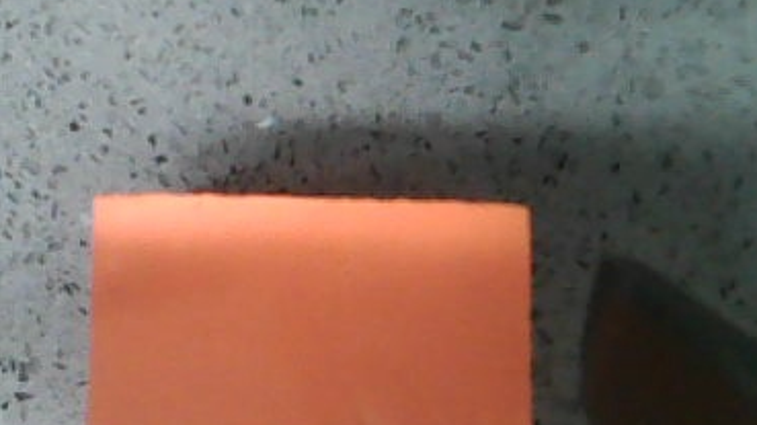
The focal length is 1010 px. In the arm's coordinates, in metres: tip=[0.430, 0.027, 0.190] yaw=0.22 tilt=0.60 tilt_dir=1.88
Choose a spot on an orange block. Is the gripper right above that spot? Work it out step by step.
Orange block: pixel (310, 362)
Spot straight below the gripper: (285, 340)
Gap right in the picture ≈ 0.002 m
Gap up in the picture ≈ -0.003 m
Picture right, in the arm's axes = (cos(yaw), sin(yaw)) = (cos(0.22), sin(0.22)) = (0.976, 0.218)
Picture up, in the arm's axes = (-sin(yaw), cos(yaw)) = (-0.218, 0.976)
Move = gap right × picture right + gap up × picture up = 0.002 × (0.976, 0.218) + (-0.003) × (-0.218, 0.976) = (0.003, -0.002) m
Target = tip + move = (0.430, 0.027) + (0.003, -0.002) = (0.433, 0.025) m
Distance to move = √(0.003² + (-0.002)²) = 0.004 m
Lined up (within 0.02 m)? 0.004 < 0.02, so yes
